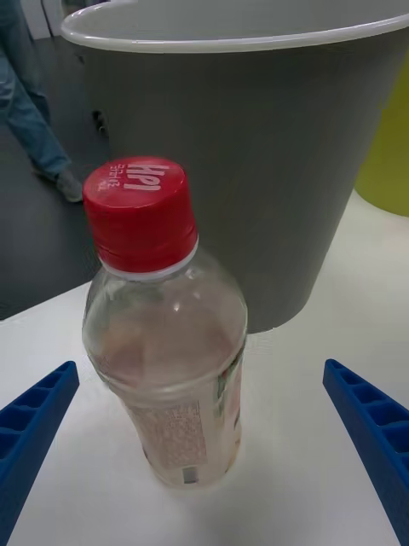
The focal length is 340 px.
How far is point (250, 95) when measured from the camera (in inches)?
5.71

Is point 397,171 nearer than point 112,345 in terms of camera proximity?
No

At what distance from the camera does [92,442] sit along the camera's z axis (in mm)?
252

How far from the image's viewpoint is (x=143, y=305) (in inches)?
4.25

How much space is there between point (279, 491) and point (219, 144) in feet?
0.718

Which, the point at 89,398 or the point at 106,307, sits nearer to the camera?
the point at 106,307

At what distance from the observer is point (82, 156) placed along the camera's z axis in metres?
2.233

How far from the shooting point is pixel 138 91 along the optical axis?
154 millimetres

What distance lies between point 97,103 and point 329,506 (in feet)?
0.931

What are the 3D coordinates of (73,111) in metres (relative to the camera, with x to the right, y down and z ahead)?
(-1.089, -1.373, 2.792)

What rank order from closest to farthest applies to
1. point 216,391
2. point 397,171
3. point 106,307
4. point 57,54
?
point 106,307 → point 216,391 → point 397,171 → point 57,54

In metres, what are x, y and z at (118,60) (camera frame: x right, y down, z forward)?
(-0.037, -0.094, 0.146)

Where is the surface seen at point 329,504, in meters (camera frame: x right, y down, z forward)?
(0.081, 0.147, 0.212)

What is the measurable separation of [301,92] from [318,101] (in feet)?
0.038

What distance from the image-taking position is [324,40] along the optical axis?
12.9cm

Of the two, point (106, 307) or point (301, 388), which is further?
point (301, 388)

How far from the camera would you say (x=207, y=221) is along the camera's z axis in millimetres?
208

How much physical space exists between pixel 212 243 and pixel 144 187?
0.133 meters

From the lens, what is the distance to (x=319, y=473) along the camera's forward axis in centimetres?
22.5

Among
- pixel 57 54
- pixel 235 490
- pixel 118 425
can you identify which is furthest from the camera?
pixel 57 54

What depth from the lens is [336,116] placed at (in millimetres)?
164

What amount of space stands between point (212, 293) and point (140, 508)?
0.184m

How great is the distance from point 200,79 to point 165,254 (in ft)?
0.287
